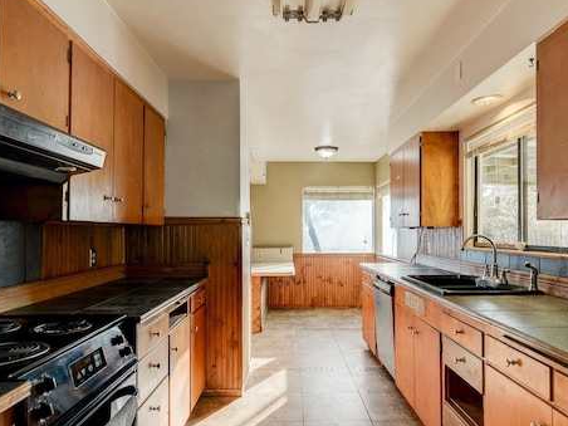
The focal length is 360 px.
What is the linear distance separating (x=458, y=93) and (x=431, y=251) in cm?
185

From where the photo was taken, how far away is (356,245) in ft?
21.2

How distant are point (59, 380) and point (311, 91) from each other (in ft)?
8.83

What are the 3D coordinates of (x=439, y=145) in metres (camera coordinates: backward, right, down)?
(-3.19, 1.37, -0.60)

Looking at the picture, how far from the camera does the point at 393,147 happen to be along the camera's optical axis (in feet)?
13.2

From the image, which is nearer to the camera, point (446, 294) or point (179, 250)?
point (446, 294)

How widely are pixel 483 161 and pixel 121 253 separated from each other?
3004mm

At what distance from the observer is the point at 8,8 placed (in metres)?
1.34

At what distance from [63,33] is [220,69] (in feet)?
4.01

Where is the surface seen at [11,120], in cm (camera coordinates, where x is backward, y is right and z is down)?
(-109, -80, -28)

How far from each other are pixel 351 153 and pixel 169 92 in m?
3.51

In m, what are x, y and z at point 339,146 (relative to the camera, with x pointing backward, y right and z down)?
(-5.30, 0.82, -0.97)

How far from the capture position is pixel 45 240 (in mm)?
2020

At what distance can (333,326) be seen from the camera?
4.96 meters

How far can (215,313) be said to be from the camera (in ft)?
9.57

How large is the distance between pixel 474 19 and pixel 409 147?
5.08 ft

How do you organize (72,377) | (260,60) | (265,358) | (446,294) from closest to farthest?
(72,377) → (446,294) → (260,60) → (265,358)

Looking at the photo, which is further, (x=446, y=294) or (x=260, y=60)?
(x=260, y=60)

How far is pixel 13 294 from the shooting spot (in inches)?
69.7

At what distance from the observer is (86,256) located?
2421 mm

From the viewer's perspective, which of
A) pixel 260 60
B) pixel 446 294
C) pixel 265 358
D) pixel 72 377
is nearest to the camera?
pixel 72 377

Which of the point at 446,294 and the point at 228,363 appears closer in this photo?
the point at 446,294

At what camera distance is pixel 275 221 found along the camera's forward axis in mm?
6421
